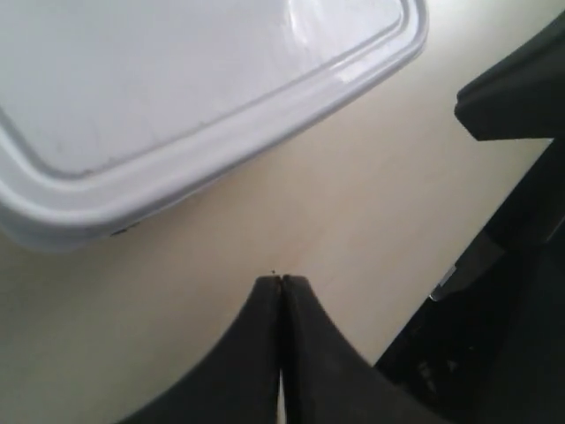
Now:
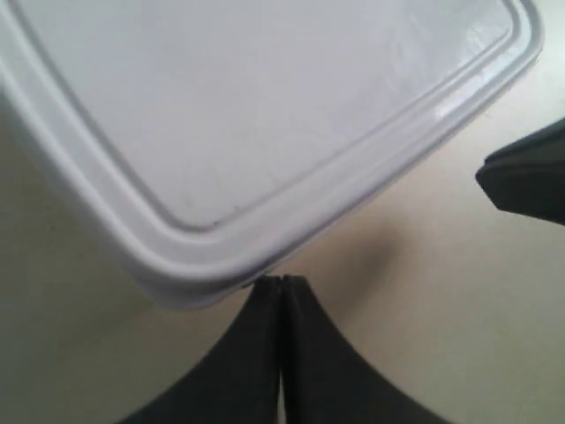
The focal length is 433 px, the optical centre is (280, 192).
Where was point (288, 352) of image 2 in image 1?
on the gripper
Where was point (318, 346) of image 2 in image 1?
on the gripper
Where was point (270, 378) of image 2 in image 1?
on the gripper
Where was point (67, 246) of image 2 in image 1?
out of view
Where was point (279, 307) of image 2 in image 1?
on the gripper
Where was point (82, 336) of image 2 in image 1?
out of view
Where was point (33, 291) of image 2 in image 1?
out of view
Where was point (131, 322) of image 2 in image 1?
out of view
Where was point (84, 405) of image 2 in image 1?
out of view
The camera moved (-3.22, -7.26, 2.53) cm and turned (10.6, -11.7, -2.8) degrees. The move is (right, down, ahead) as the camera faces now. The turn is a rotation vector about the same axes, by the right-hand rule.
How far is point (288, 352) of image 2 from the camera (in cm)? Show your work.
Match in image 1: it moves with the camera, so can't triangulate
Estimated depth ≈ 9.4 cm
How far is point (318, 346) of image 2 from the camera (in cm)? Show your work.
Match in image 1: it moves with the camera, so can't triangulate
Estimated depth ≈ 8.1 cm
